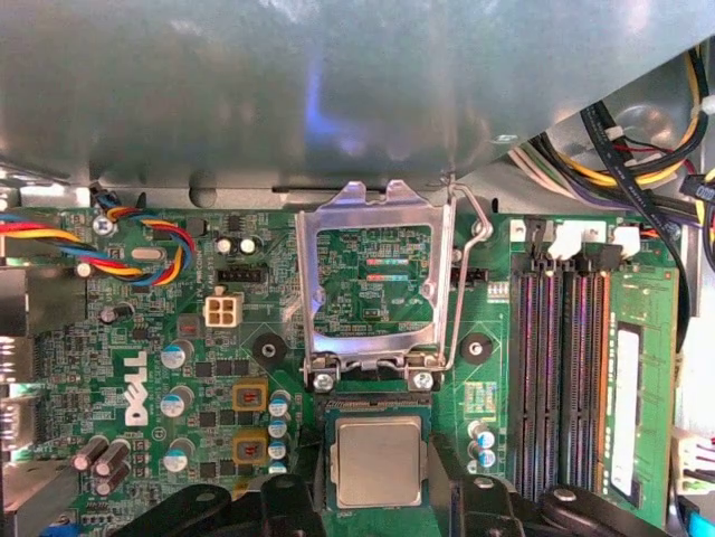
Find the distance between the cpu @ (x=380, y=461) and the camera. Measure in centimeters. 15.1
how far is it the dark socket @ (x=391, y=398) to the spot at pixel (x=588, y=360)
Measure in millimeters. 73
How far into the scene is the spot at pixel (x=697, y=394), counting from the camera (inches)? 7.2
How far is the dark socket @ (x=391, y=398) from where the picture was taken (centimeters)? 15.5
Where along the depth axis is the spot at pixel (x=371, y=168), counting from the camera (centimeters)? 12.6
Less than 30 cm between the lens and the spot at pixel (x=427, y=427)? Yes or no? Yes.
